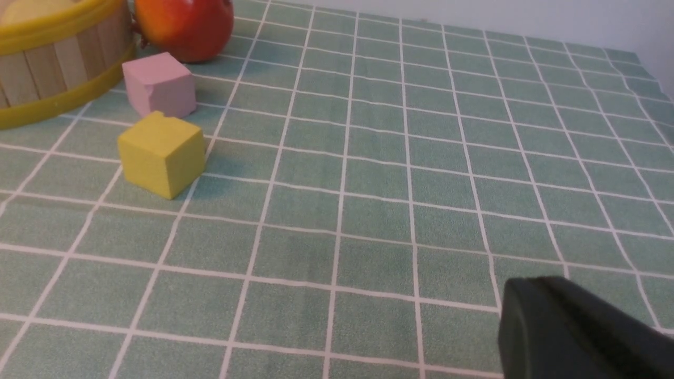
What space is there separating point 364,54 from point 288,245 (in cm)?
25.7

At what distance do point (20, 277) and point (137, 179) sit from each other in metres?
0.082

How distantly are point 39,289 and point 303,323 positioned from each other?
0.134 meters

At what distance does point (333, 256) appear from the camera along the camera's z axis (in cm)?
28.2

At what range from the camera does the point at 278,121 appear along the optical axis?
37.0 centimetres

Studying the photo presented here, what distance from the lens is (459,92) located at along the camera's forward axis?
0.441m

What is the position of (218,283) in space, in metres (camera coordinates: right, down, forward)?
(-0.070, 0.046, 0.259)

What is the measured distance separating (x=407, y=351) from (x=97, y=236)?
0.182 meters

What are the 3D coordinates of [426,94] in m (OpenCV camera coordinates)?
(0.072, -0.093, 0.430)

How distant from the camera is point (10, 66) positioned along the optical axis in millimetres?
299

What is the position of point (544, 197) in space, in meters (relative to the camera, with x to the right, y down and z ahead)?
(0.143, 0.000, 0.348)

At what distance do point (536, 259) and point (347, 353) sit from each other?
0.141 m

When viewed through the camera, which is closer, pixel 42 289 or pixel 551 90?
pixel 42 289

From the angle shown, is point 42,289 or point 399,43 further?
point 399,43

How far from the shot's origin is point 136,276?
0.835ft

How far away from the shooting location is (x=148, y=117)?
296mm

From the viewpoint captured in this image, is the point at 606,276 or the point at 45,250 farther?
the point at 606,276

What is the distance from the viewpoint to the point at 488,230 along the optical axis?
31.6 centimetres

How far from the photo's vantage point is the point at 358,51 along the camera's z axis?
1.547 ft

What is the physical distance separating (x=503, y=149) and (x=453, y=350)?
19.4cm

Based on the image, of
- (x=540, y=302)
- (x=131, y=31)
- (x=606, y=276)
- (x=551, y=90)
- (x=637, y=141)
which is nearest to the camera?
(x=540, y=302)

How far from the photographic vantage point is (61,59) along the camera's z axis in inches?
12.63

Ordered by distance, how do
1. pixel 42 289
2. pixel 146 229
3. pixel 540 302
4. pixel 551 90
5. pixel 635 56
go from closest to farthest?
pixel 540 302 < pixel 42 289 < pixel 146 229 < pixel 551 90 < pixel 635 56
